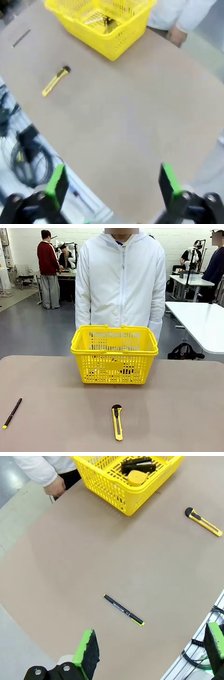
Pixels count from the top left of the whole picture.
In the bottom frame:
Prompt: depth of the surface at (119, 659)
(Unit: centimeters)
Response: I'd say 49.1 cm.

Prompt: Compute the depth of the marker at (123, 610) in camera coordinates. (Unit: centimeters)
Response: 51.7 cm, roughly.

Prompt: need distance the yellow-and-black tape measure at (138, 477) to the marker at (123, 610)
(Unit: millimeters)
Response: About 415 mm, straight-line.

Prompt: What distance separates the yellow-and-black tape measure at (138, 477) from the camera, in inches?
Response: 23.1 in from the camera.

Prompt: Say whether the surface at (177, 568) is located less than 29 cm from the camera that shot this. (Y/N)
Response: N

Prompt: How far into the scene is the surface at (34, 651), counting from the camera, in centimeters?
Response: That's 132.0 cm.

